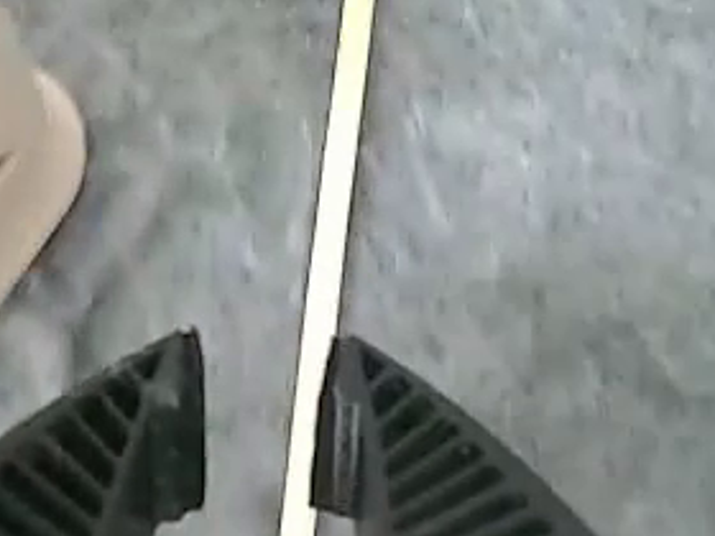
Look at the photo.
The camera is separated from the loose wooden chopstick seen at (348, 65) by 210 millimetres.
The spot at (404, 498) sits 102 millimetres from the camera.
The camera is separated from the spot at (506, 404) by 197 millimetres.
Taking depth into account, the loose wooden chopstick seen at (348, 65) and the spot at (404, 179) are 24 millimetres apart.
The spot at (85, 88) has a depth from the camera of 207 millimetres.
